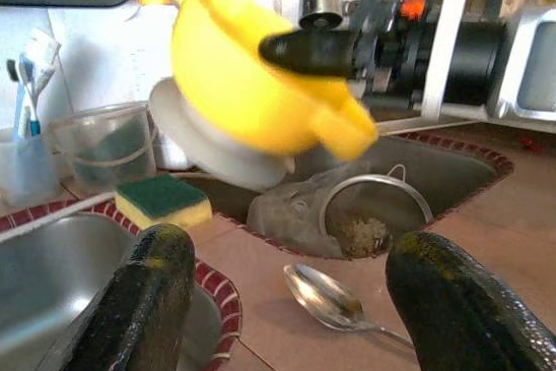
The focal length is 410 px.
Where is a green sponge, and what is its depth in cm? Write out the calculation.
Location: (162, 200)
Endpoints: (115, 202), (209, 200)
Size in pixels = √((209 − 115)² + (202 − 200)²) = 94 px
Physical size ≈ 10.4 cm
Depth = focal length × physical size / size in pixels = 410 × 10.4 / 94 = 45.4 cm
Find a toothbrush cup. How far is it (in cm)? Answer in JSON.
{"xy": [16, 165], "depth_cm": 45.0}
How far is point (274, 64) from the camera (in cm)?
23.7
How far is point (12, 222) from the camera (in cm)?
45.0
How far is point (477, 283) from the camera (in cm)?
7.4
